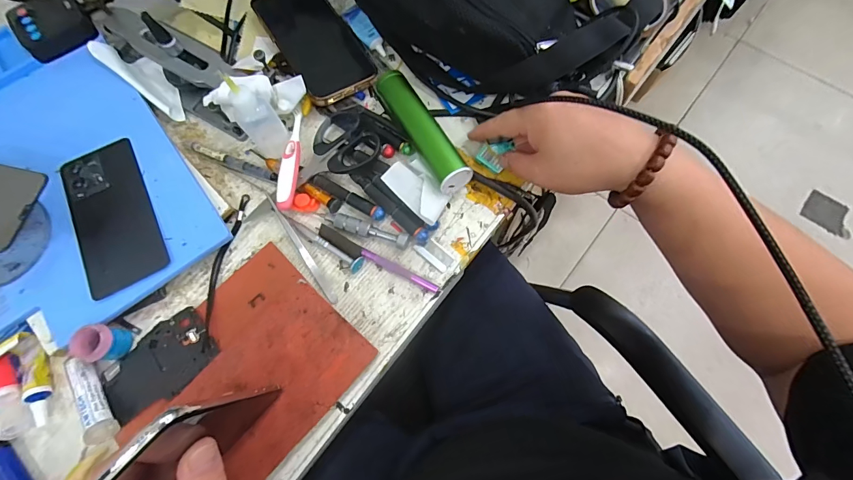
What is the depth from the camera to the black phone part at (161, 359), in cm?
34.0
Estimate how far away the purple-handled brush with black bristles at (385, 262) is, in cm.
36.7
